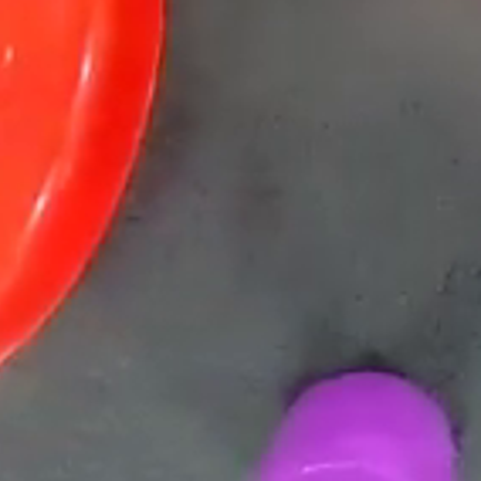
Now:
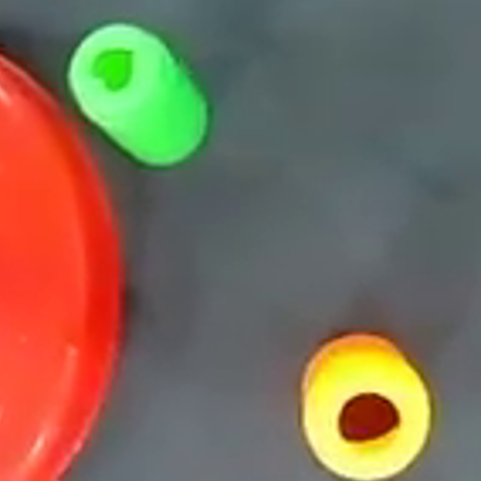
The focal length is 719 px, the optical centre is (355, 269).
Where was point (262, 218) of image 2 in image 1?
out of view
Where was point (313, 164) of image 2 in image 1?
out of view
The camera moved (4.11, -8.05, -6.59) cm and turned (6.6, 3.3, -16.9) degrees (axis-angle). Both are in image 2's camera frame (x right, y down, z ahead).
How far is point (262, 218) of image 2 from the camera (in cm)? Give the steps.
Same point in image 1: out of view, so can't triangulate
Depth ≈ 20.6 cm
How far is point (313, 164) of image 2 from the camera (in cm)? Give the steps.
Same point in image 1: out of view, so can't triangulate
Depth ≈ 20.7 cm
